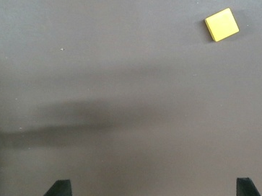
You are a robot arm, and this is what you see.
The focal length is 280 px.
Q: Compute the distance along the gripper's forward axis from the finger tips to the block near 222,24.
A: Estimated 400 millimeters.
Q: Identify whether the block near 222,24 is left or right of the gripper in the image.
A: My answer: right.
